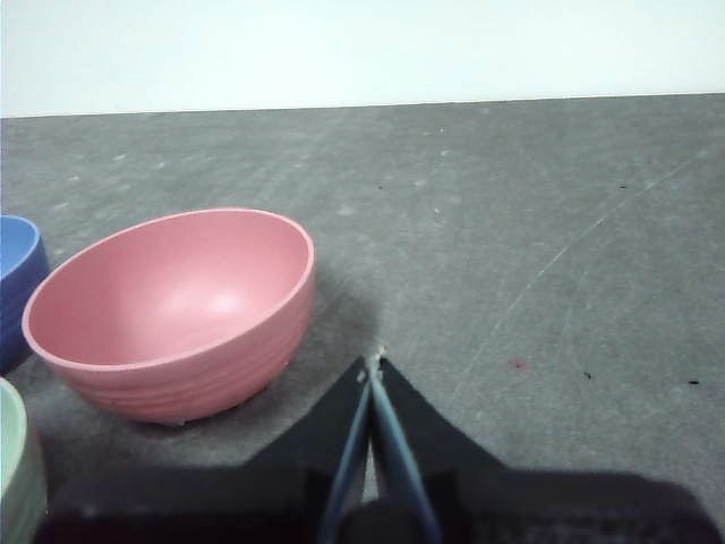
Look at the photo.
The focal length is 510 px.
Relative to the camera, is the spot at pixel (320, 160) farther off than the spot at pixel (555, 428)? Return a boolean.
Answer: True
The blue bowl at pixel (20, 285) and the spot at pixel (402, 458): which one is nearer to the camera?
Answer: The spot at pixel (402, 458).
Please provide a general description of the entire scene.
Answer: A pink bowl rests on a grey, scuffed surface, with a blue bowl and a pale green bowl partly visible at the left edge. The dark jaws of a gripper extend into view from the bottom, and a plain, pale background lies beyond the surface.
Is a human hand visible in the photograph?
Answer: No, a human hand is not visible in the photograph.
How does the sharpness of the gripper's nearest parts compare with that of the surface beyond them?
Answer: The nearest parts of the gripper appear blurred, whereas the surface beyond them is comparatively sharp.
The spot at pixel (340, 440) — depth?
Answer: Roughly 8.8 centimetres.
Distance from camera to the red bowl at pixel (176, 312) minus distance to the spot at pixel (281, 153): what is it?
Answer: Roughly -29.1 centimetres.
